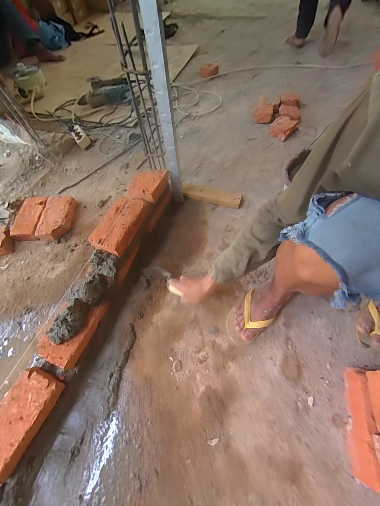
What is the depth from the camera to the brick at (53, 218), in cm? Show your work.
Edges: (66, 196), (48, 241)
Real size across the view ~ 20.0 cm
Size in pixels = sqrt((66 - 48)**2 + (241 - 196)**2) = 48 px
Focal length ~ 190 px
Depth = focal length * real size / size in pixels = 190 * 20.0 / 48 = 79.2 cm
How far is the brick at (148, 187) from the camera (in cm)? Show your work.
Edges: (128, 186), (166, 186)
Real size across the view ~ 13.8 cm
Size in pixels = 166 - 128 = 38 px
Depth = focal length * real size / size in pixels = 190 * 13.8 / 38 = 69.0 cm
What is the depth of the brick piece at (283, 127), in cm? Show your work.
Edges: (289, 117), (277, 138)
Real size across the view ~ 12.5 cm
Size in pixels = sqrt((289 - 277)**2 + (138 - 117)**2) = 24 px
Depth = focal length * real size / size in pixels = 190 * 12.5 / 24 = 99.0 cm
